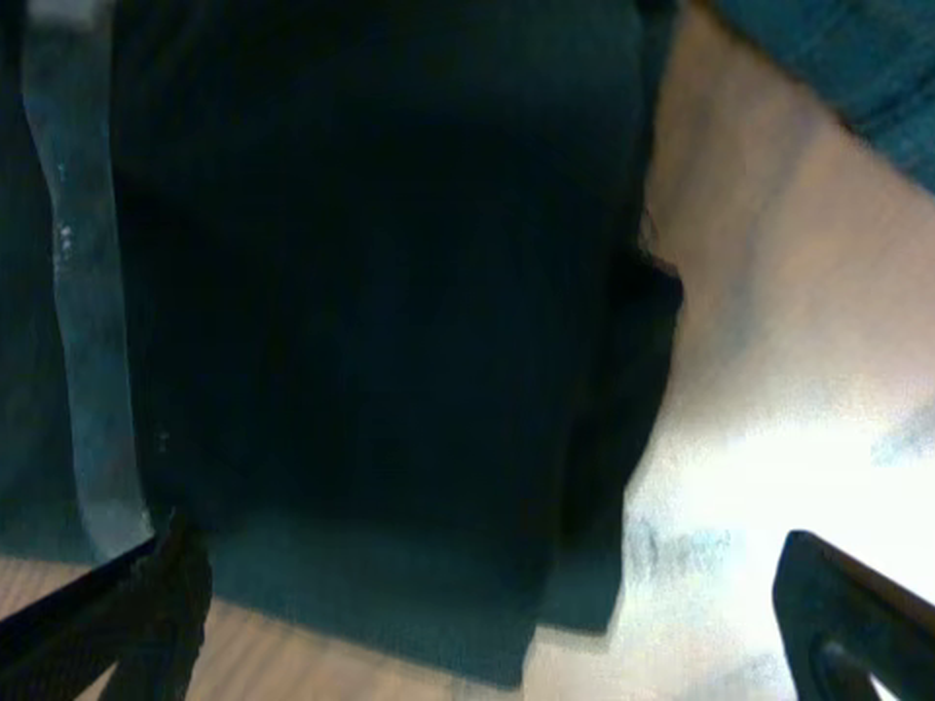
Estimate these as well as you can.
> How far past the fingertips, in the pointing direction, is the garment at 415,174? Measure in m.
0.059 m
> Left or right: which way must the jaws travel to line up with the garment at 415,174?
left
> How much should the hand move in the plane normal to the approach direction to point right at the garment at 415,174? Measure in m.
left by 0.015 m and up by 0.050 m
